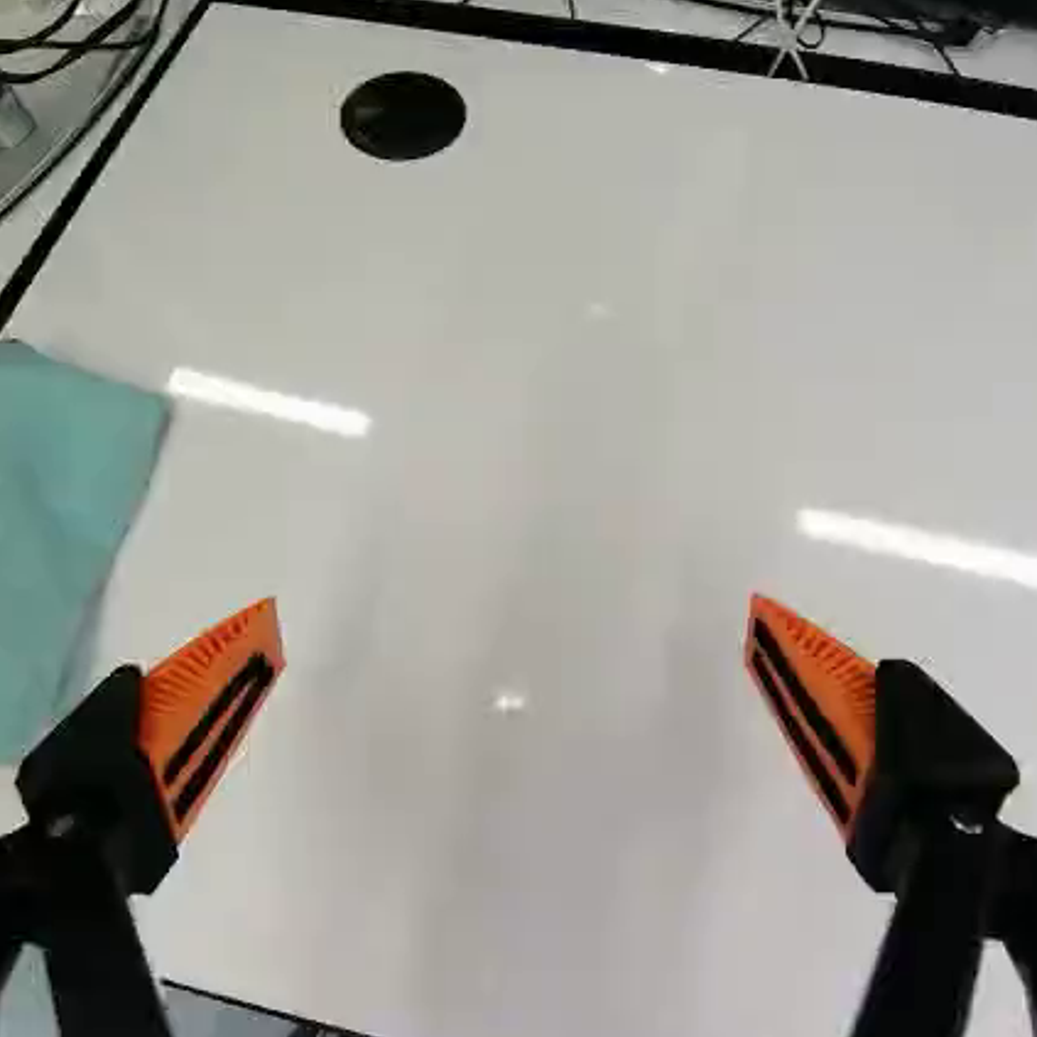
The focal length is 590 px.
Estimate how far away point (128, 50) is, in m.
0.48
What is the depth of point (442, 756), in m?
0.24
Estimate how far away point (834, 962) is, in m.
0.22
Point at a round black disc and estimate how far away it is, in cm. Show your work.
Pixel: (398, 116)
Edge pixels: (341, 116), (464, 116)
Size in the image = 464 - 341 = 123 px
Real size ≈ 8.5 cm
Distance = focal length × real size / size in the image = 590 × 8.5 / 123 = 40.8 cm
